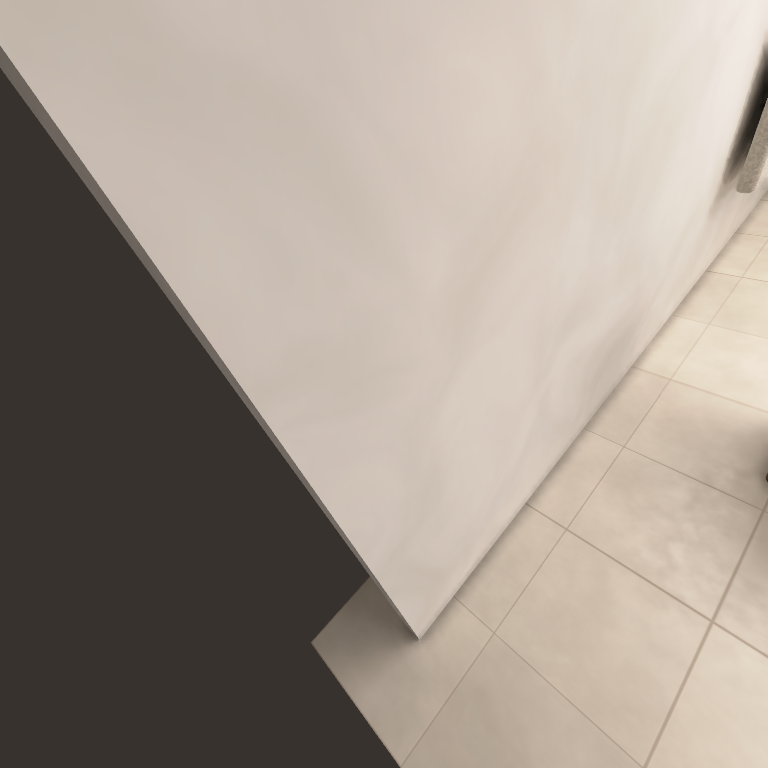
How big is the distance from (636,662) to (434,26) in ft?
4.59

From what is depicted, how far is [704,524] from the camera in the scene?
122.6 cm

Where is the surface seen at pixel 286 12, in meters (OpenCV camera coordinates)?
(-0.081, -0.309, 0.335)

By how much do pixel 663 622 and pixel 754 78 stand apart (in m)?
1.72

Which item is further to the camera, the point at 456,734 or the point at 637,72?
the point at 456,734

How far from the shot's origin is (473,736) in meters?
1.02

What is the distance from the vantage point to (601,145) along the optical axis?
789mm

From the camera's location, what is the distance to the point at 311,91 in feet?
1.22

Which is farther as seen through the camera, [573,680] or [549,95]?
[573,680]

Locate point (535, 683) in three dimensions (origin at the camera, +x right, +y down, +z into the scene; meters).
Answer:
(0.400, 0.791, 1.062)

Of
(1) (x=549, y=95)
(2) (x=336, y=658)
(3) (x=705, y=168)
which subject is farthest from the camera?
(3) (x=705, y=168)

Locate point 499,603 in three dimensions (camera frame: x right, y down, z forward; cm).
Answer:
(34.8, 66.2, 121.1)

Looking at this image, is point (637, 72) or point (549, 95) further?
point (637, 72)

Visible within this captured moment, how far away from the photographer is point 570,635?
1.11 meters

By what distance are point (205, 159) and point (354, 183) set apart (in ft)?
0.53

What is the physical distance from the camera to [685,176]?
4.001 feet

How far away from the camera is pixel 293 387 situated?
49.5 cm

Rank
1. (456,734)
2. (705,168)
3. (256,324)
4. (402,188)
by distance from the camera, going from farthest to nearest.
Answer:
(705,168) → (456,734) → (402,188) → (256,324)

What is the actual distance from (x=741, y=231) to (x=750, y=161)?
0.93 metres

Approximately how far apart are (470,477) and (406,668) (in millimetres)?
630

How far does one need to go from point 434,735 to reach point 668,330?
178.6 centimetres

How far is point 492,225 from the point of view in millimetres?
646

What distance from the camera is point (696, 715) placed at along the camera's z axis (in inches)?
37.43
